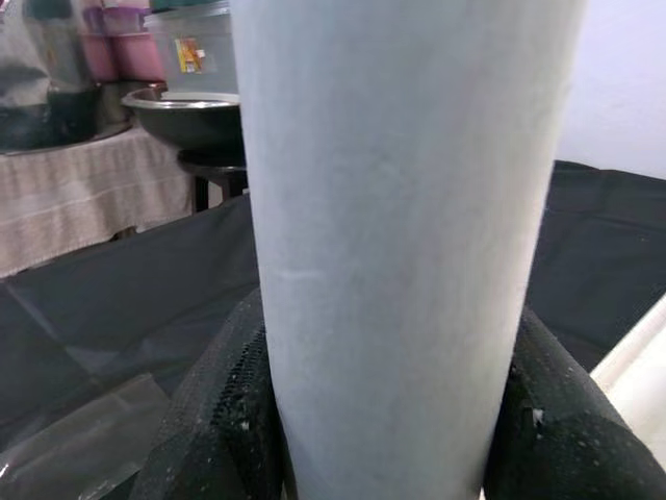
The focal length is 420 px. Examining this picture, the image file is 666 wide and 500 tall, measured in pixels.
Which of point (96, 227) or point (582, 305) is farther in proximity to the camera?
point (96, 227)

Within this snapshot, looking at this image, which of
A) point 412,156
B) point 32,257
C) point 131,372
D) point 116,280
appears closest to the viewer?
point 412,156

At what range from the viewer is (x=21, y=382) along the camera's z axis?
253 millimetres

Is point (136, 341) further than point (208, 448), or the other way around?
point (136, 341)

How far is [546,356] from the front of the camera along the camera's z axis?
6.6cm

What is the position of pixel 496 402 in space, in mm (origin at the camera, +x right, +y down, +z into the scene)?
(24, 23, 62)

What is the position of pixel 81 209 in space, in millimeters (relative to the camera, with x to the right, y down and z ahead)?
(-470, -70, 770)

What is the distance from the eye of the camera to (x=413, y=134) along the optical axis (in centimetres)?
4.8

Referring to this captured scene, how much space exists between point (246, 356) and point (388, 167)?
0.038 m

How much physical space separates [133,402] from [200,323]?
6.9cm

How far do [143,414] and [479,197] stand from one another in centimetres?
23.2

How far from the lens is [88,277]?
352 millimetres

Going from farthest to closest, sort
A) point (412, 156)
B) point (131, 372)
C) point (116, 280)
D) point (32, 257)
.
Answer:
point (32, 257)
point (116, 280)
point (131, 372)
point (412, 156)

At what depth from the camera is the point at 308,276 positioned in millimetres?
53

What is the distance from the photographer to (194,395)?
2.45 inches

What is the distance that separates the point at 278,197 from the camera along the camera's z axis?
54 millimetres

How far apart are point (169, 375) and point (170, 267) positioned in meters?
0.134

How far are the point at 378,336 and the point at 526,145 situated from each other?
1.17 inches

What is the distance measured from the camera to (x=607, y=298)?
0.962 ft

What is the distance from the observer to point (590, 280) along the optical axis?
12.32 inches

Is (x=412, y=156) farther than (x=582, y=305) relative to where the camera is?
No

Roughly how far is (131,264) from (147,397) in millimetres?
169

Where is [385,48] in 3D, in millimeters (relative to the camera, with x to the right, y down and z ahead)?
(5, -21, 44)
